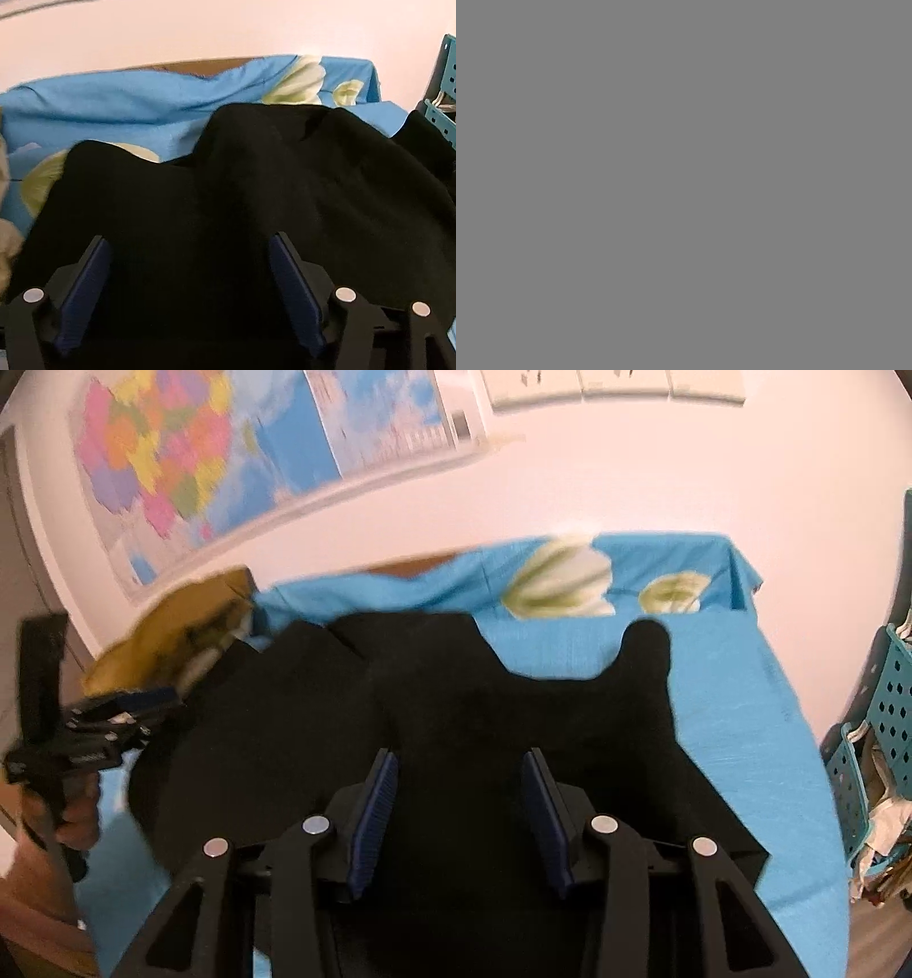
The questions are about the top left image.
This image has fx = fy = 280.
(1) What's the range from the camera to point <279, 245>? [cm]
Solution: 11.0 centimetres
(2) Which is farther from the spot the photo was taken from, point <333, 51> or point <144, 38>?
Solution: point <333, 51>
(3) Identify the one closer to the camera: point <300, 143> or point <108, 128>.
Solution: point <300, 143>
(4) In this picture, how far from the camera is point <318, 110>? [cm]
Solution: 28.4 centimetres
